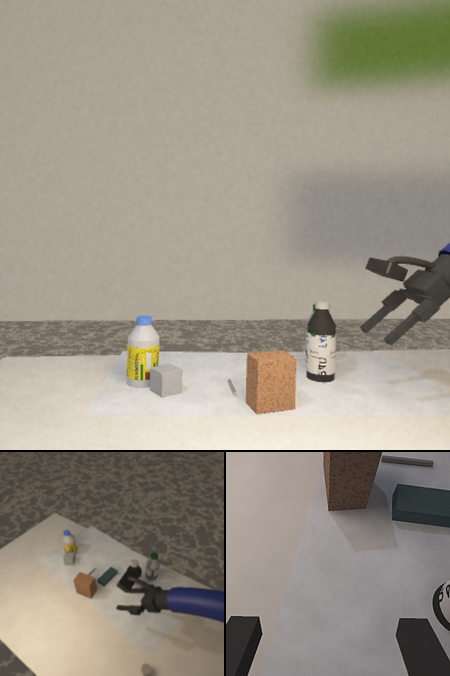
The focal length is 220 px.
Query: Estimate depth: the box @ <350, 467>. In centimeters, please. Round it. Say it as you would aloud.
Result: Twenty-one centimetres.
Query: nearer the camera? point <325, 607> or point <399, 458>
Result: Point <325, 607>.
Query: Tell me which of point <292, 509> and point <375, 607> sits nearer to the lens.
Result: Point <375, 607>.
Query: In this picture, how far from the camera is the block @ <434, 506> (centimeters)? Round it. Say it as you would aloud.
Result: Twenty-six centimetres.
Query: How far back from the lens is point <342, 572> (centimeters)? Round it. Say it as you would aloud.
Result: Twenty-five centimetres.
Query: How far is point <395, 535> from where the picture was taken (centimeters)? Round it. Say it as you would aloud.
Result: Twenty-seven centimetres.
